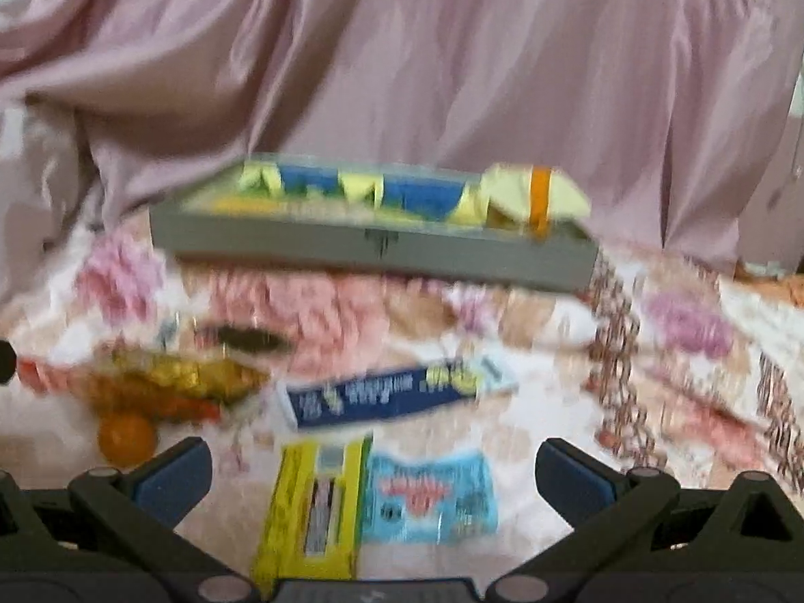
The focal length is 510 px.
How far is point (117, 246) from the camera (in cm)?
42.0
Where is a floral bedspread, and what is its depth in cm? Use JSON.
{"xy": [712, 393], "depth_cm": 34.2}
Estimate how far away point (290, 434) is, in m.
0.32
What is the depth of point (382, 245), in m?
0.36
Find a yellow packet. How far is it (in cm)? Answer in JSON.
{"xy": [315, 509], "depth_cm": 25.4}
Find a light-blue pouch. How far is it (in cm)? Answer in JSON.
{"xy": [428, 498], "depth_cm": 27.2}
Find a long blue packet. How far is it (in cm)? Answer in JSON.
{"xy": [397, 393], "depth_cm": 35.3}
